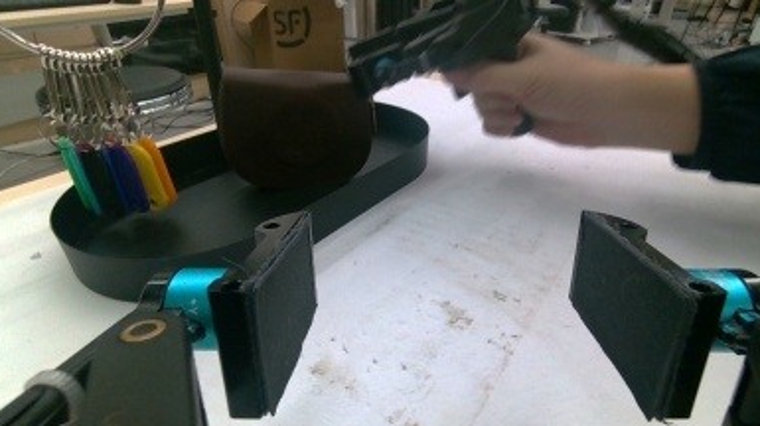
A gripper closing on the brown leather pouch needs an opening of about 4.2 inches.
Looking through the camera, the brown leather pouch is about 11.6 inches away.
